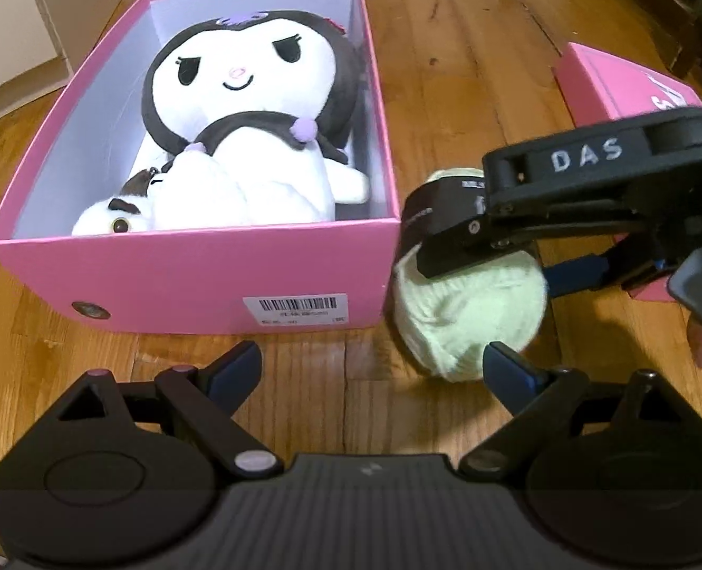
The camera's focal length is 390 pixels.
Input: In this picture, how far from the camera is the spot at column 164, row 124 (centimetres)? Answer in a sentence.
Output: The depth is 21.2cm.
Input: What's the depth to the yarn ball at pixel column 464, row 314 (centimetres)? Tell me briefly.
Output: About 17.5cm from the camera.
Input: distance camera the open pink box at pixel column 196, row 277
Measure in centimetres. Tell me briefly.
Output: Close to 17.2cm.
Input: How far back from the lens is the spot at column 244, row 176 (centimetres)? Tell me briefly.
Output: Looks like 17.8cm.
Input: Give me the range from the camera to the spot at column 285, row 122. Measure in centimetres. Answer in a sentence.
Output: It's 19.6cm away.
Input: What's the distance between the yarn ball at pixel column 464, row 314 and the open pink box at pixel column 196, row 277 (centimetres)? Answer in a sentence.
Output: That's roughly 12.3cm.
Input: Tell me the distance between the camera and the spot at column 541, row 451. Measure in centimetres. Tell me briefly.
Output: Estimated at 6.5cm.
